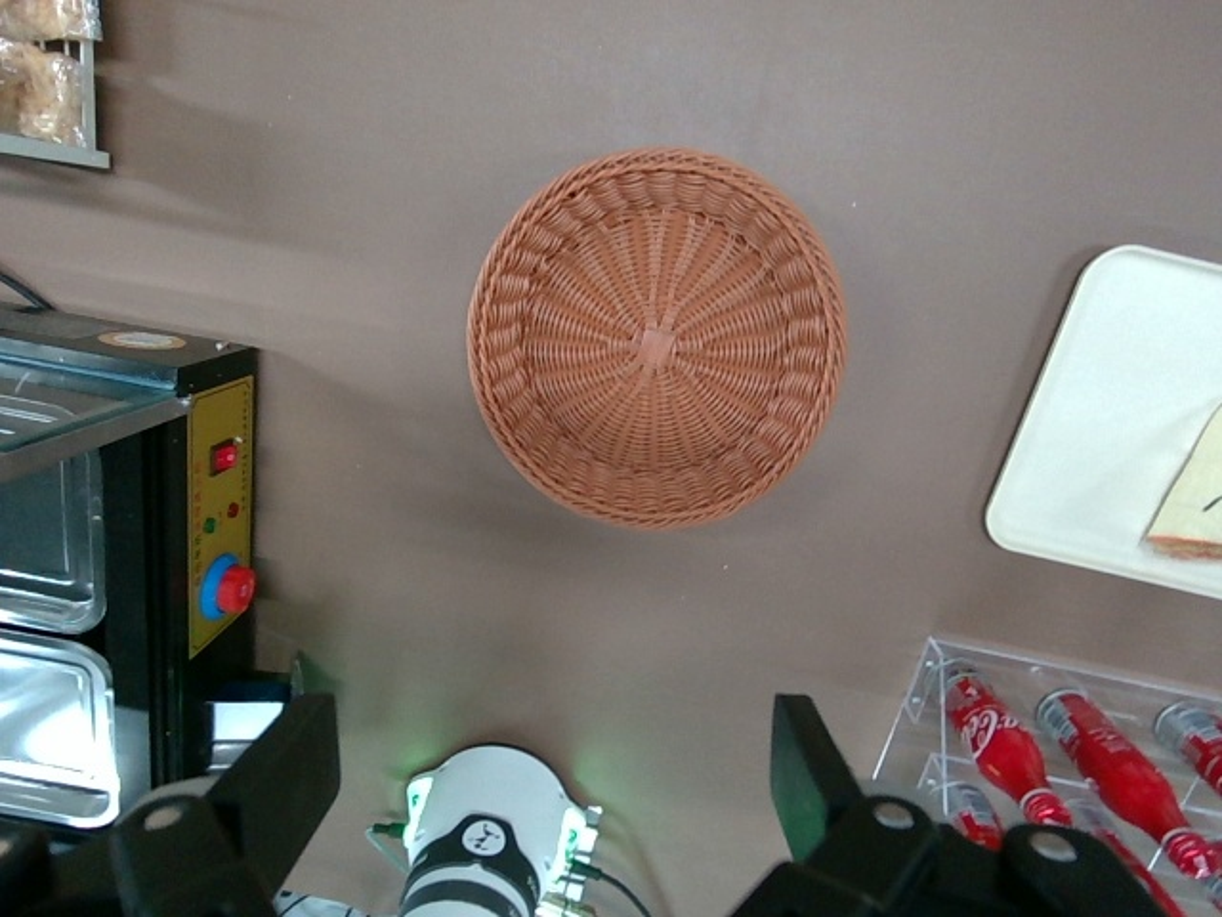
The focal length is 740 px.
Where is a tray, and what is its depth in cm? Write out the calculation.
Location: (1127, 396)
Edges: (1100, 571), (1173, 254)
Size in the image = √((1173 - 1100)² + (571 - 254)²) = 325 px
Real size ≈ 27.2 cm
Depth = focal length · real size / size in the image = 740 · 27.2 / 325 = 61.9 cm
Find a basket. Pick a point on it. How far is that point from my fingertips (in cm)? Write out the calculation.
Where the fingertips would meet: pixel (561, 705), depth ≈ 16.3 cm
Basket: pixel (655, 325), depth ≈ 61.3 cm
Forward = object depth - fingertip depth = 61.3 - 16.3 = 45.0 cm
Right of the fingertips ≈ 4.5 cm
Down from the fingertips ≈ -17.0 cm
Distance = √(forward² + right² + down²) = √(45.0² + 4.5² + (-17.0)²) = 48.3 cm
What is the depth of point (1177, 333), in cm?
59.8
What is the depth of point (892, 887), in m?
0.089
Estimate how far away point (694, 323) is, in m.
0.611
